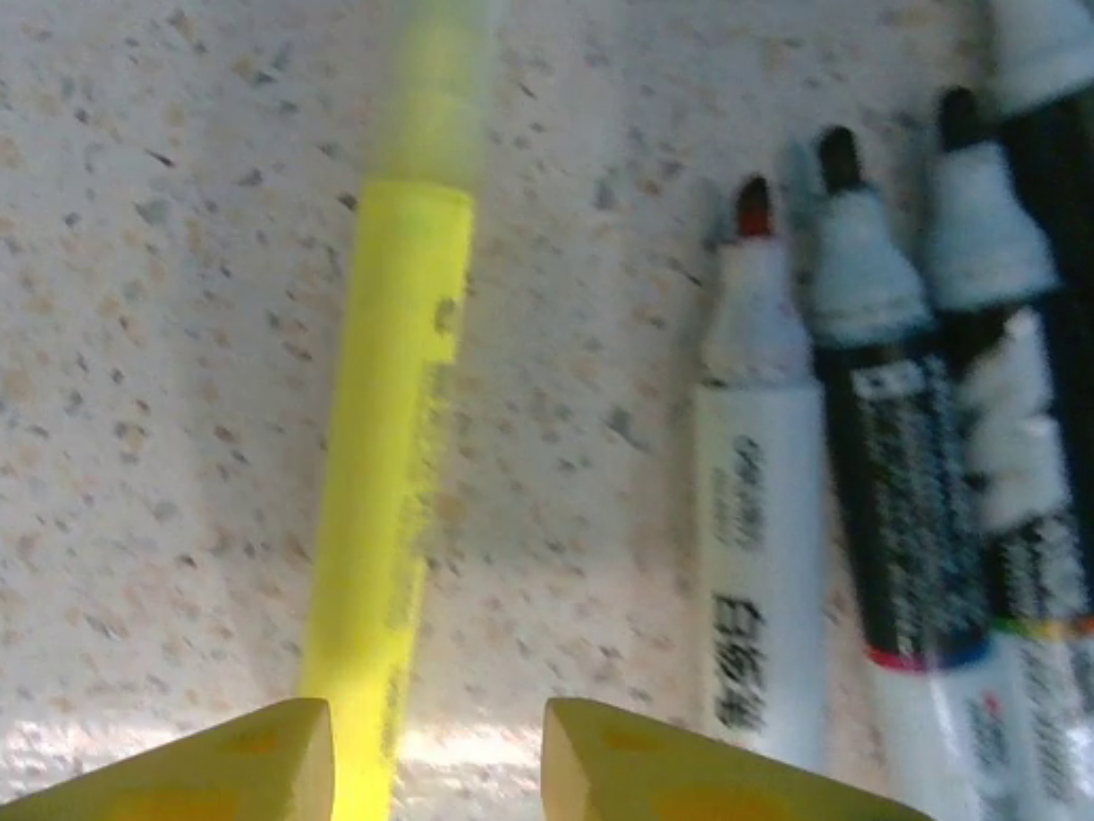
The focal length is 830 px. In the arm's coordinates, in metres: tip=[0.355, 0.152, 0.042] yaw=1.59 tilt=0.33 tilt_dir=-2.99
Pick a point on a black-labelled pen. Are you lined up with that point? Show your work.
Black-labelled pen: at (900, 501)
Going straight down, the gripper lands at: (445, 635)
Gap right in the image ≈ 0.057 m
Gap up in the image ≈ 0.024 m
Image right, in the arm's axes = (cos(yaw), sin(yaw)) = (cos(1.59), sin(1.59)) = (-0.019, 1.000)
Image up, in the arm's axes = (-sin(yaw), cos(yaw)) = (-1.000, -0.019)
Move = gap right * image right + gap up * image up = 0.057 * (-0.019, 1.000) + 0.024 * (-1.000, -0.019) = (-0.025, 0.057) m
Target = tip + move = (0.355, 0.152) + (-0.025, 0.057) = (0.330, 0.209) m
Distance to move = sqrt((-0.025)^2 + 0.057^2) = 0.062 m
Lined up (within 0.02 m)? 0.062 >= 0.02, so no
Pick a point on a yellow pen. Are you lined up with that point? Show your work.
Yellow pen: at (391, 616)
Going straight down, the gripper lands at: (445, 635)
Gap right in the image ≈ -0.007 m
Gap up in the image ≈ 0.007 m
Image right, in the arm's axes = (cos(yaw), sin(yaw)) = (cos(1.59), sin(1.59)) = (-0.019, 1.000)
Image up, in the arm's axes = (-sin(yaw), cos(yaw)) = (-1.000, -0.019)
Move = gap right * image right + gap up * image up = -0.007 * (-0.019, 1.000) + 0.007 * (-1.000, -0.019) = (-0.007, -0.007) m
Target = tip + move = (0.355, 0.152) + (-0.007, -0.007) = (0.348, 0.145) m
Distance to move = sqrt((-0.007)^2 + (-0.007)^2) = 0.010 m
Lined up (within 0.02 m)? 0.010 < 0.02, so yes
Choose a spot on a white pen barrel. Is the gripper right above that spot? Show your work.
White pen barrel: at (740, 648)
Going straight down, the gripper lands at: (445, 635)
Gap right in the image ≈ 0.039 m
Gap up in the image ≈ 0.003 m
Image right, in the arm's axes = (cos(yaw), sin(yaw)) = (cos(1.59), sin(1.59)) = (-0.019, 1.000)
Image up, in the arm's axes = (-sin(yaw), cos(yaw)) = (-1.000, -0.019)
Move = gap right * image right + gap up * image up = 0.039 * (-0.019, 1.000) + 0.003 * (-1.000, -0.019) = (-0.004, 0.039) m
Target = tip + move = (0.355, 0.152) + (-0.004, 0.039) = (0.351, 0.191) m
Distance to move = sqrt((-0.004)^2 + 0.039^2) = 0.039 m
Lined up (within 0.02 m)? 0.039 >= 0.02, so no
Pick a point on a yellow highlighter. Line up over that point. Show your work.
Yellow highlighter: at (391, 531)
Going straight down, the gripper lands at: (445, 635)
Gap right in the image ≈ -0.007 m
Gap up in the image ≈ 0.019 m
Image right, in the arm's axes = (cos(yaw), sin(yaw)) = (cos(1.59), sin(1.59)) = (-0.019, 1.000)
Image up, in the arm's axes = (-sin(yaw), cos(yaw)) = (-1.000, -0.019)
Move = gap right * image right + gap up * image up = -0.007 * (-0.019, 1.000) + 0.019 * (-1.000, -0.019) = (-0.019, -0.007) m
Target = tip + move = (0.355, 0.152) + (-0.019, -0.007) = (0.336, 0.145) m
Distance to move = sqrt((-0.019)^2 + (-0.007)^2) = 0.02025 m
Lined up before the move (within 0.02 m)? 0.02025 >= 0.02, so no
